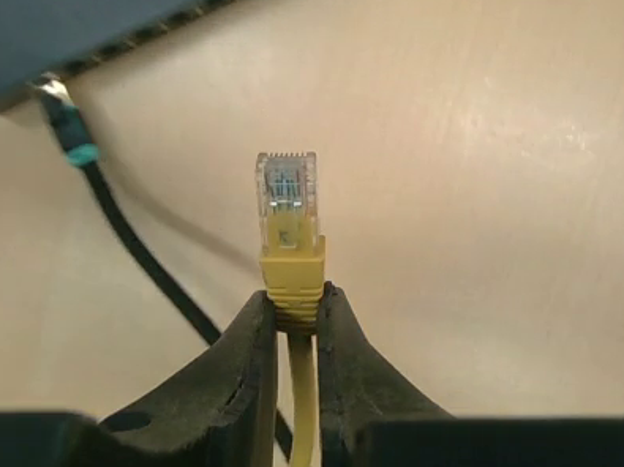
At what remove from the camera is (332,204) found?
0.259 m

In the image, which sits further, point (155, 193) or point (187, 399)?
point (155, 193)

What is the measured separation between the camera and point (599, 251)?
10.08 inches

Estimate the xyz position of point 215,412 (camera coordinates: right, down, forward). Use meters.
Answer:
(-0.012, 0.022, 0.077)

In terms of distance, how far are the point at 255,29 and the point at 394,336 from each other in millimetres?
140

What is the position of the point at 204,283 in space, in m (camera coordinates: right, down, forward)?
(-0.045, 0.021, 0.265)

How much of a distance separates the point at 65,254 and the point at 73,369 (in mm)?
51

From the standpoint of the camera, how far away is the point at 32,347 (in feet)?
0.896

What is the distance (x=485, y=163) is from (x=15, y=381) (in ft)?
0.732

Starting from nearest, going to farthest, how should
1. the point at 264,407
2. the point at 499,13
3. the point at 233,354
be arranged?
the point at 264,407
the point at 233,354
the point at 499,13

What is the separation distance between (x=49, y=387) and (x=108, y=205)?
9.3 centimetres

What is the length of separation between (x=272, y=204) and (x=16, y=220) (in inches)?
7.15

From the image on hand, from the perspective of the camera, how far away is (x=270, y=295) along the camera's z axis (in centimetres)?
13.5

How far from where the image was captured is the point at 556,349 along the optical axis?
0.261 m

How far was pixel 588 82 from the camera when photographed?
0.816 feet

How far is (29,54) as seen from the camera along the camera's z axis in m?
0.235

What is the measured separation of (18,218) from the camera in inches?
10.50

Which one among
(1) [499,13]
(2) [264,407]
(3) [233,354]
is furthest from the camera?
(1) [499,13]

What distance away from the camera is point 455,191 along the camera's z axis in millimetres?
256

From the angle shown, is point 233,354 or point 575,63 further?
point 575,63

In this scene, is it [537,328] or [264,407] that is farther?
[537,328]

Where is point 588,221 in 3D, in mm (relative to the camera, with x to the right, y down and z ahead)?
(114, -5, 255)

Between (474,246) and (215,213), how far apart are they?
0.356 ft
